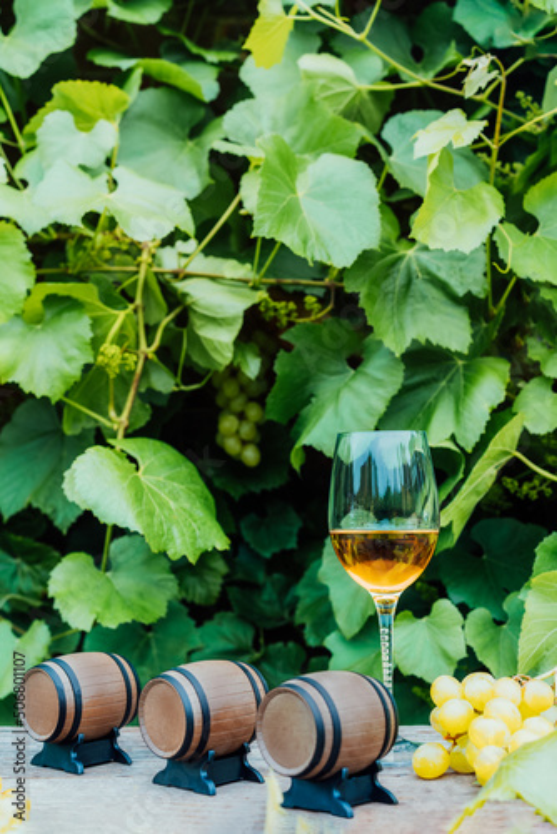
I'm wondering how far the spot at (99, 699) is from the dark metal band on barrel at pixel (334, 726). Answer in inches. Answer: 6.3 inches
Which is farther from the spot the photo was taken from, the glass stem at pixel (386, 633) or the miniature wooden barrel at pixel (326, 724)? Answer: the glass stem
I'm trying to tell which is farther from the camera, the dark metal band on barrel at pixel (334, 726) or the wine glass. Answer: the wine glass
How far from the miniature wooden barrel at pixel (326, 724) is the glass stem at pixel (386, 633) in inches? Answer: 5.8 inches
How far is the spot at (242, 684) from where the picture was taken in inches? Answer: 31.0 inches
